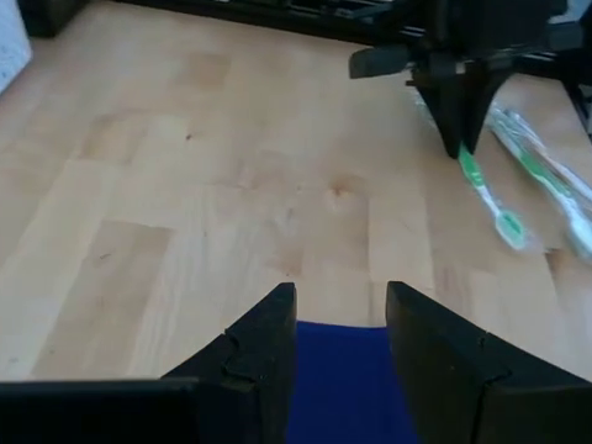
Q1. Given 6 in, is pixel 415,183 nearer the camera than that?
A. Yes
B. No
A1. B

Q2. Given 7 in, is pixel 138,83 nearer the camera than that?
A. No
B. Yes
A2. A

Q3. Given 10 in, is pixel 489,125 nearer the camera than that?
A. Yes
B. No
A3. B

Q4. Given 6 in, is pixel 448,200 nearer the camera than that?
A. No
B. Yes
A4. A

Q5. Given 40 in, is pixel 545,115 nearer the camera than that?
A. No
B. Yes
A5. B

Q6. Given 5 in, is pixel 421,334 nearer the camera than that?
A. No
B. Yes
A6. B

